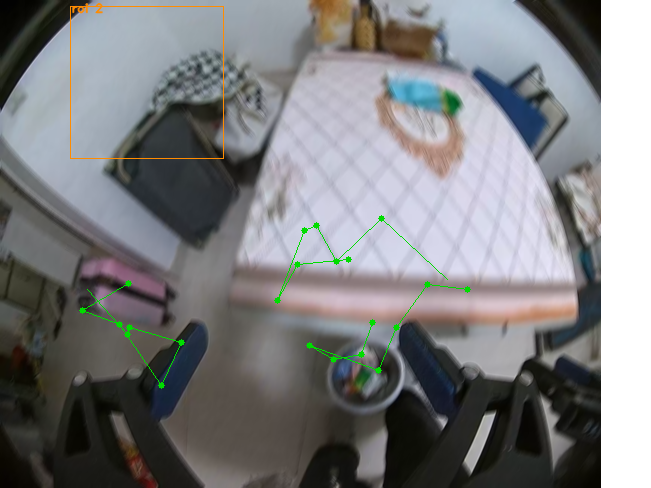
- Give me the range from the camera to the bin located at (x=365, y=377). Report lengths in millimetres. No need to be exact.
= 665
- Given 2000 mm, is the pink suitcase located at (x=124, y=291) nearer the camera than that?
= Yes.
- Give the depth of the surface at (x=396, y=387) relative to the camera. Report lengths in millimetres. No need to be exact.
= 594
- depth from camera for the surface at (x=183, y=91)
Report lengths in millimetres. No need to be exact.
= 706
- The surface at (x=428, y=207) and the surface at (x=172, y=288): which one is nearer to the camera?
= surface at (x=428, y=207)
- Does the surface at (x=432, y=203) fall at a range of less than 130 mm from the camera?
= No.
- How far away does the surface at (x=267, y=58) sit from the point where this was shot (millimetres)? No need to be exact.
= 836
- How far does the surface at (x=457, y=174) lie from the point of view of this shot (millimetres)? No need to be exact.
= 322
